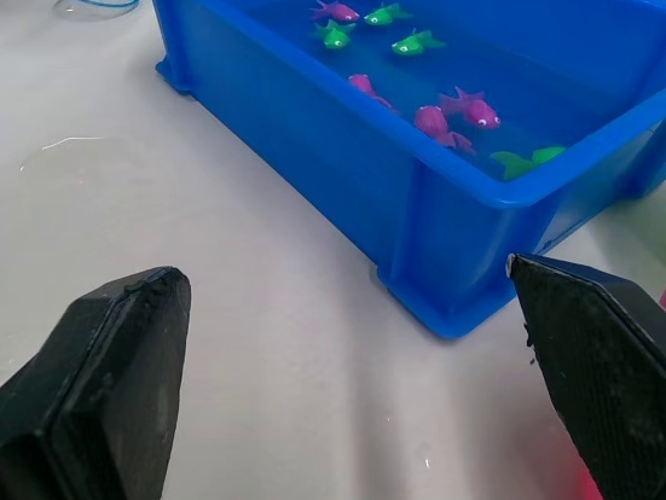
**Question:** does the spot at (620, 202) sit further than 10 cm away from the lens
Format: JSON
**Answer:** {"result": true}

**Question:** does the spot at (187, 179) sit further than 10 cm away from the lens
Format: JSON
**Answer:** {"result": true}

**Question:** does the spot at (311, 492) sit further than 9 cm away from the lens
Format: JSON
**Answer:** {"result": true}

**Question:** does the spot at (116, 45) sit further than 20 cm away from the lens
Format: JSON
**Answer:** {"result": true}

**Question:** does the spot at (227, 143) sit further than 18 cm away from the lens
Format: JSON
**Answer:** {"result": true}

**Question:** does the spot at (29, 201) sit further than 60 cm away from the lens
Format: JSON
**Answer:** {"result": false}

